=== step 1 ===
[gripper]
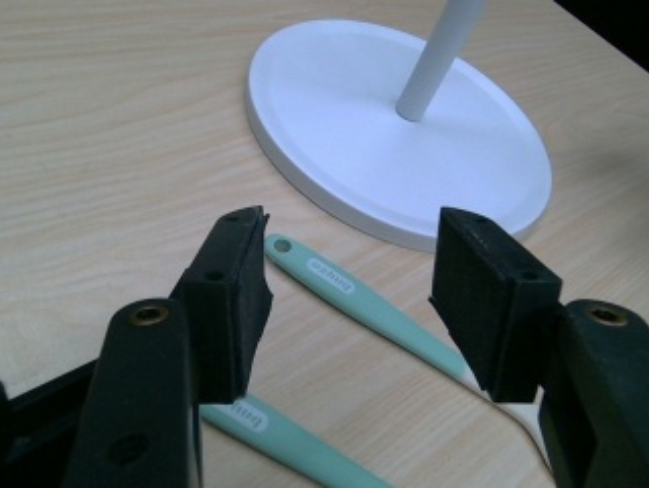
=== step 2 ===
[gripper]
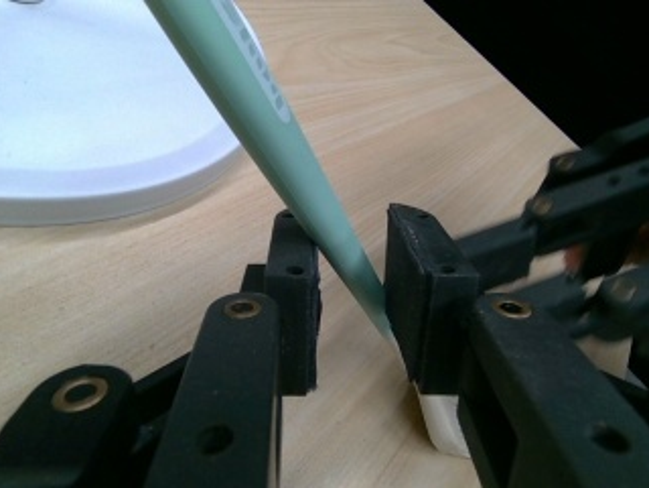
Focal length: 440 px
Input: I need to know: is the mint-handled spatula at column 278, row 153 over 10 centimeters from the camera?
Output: no
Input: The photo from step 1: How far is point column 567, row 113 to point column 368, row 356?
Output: Roughly 31.9 centimeters.
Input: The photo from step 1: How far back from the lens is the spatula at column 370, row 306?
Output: 19.5 centimeters from the camera.
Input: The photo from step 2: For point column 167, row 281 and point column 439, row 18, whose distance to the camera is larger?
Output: It's point column 439, row 18.
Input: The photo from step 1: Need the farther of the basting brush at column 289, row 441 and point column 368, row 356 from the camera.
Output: Point column 368, row 356 is deeper.
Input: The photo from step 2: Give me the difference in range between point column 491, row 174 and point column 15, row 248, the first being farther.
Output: Looks like 17.9 centimeters.
